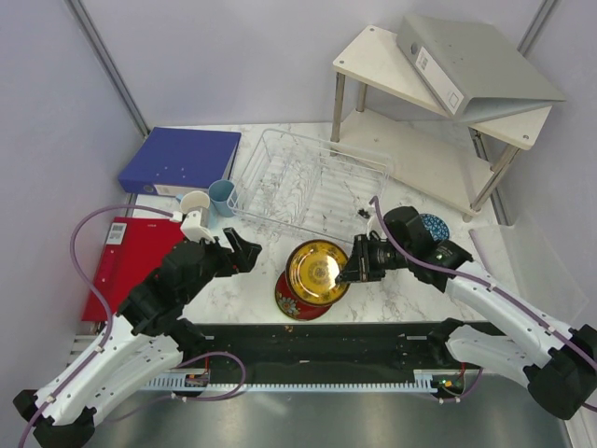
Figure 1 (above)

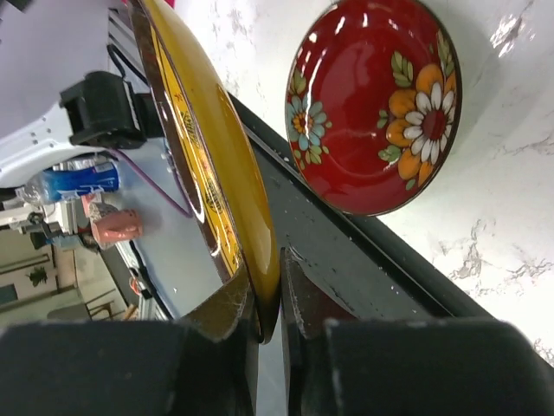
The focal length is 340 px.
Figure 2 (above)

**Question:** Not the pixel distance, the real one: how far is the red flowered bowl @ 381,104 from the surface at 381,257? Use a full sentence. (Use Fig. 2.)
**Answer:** A straight line from the red flowered bowl @ 381,104 to the surface at 381,257 would be 5.4 inches long.

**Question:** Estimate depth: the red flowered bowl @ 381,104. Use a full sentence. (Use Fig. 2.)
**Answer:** The distance from the camera to the red flowered bowl @ 381,104 comes out to 9.5 inches.

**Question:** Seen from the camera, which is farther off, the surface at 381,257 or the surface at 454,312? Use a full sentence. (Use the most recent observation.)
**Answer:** Comparing the surface at 381,257 with the surface at 454,312, the object at greater depth is the surface at 381,257.

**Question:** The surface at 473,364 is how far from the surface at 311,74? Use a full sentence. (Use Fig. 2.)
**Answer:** The surface at 311,74 and the surface at 473,364 are 11.3 inches apart.

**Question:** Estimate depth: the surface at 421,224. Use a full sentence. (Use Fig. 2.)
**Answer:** The distance from the camera to the surface at 421,224 comes out to 10.5 inches.

